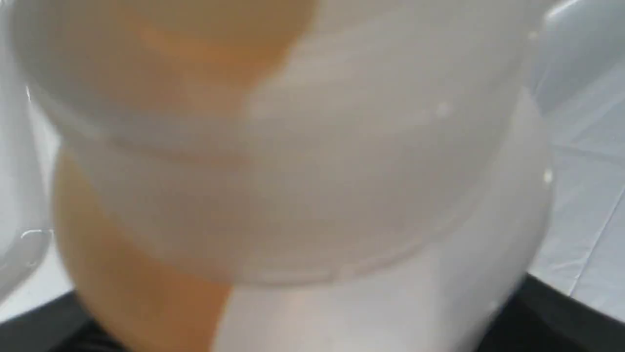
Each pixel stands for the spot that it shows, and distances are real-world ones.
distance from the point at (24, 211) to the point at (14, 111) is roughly 62 millimeters
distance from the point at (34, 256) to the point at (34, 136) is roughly 79 millimeters
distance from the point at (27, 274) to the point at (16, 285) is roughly 9 millimeters
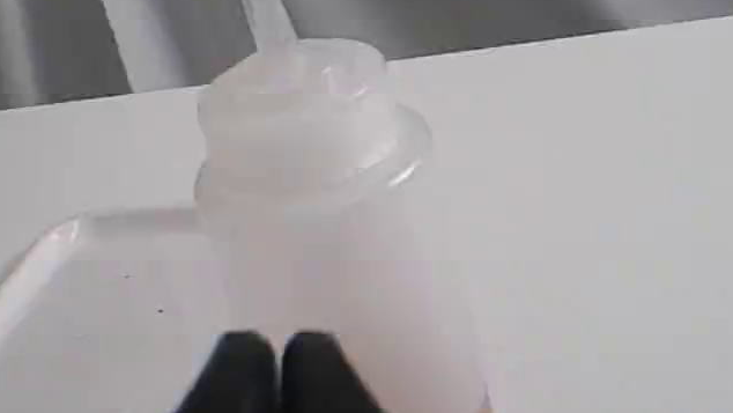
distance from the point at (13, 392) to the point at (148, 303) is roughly 78 millimeters
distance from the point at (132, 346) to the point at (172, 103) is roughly 282 millimeters
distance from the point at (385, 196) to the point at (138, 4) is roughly 937 millimeters
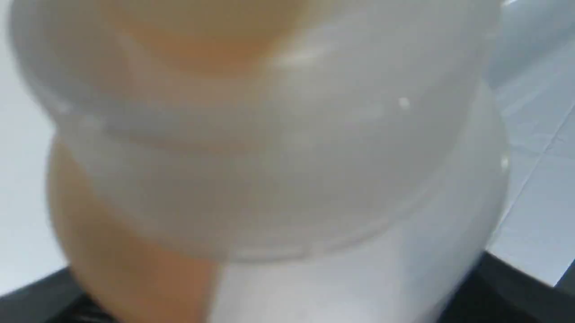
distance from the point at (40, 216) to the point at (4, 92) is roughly 126 millimeters
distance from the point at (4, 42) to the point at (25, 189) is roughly 118 millimeters
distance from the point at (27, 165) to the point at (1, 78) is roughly 77 millimeters
